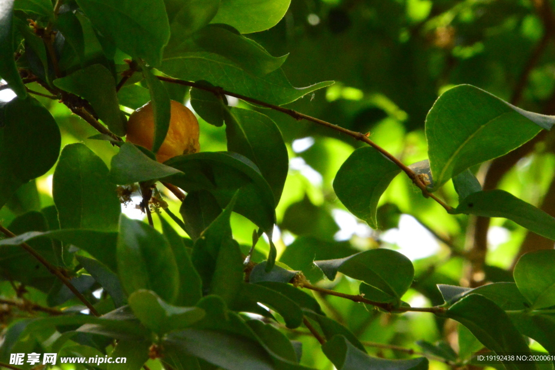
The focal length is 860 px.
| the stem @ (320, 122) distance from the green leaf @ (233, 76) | 4 cm |
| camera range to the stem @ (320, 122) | 33 cm |
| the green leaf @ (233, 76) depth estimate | 32 cm |
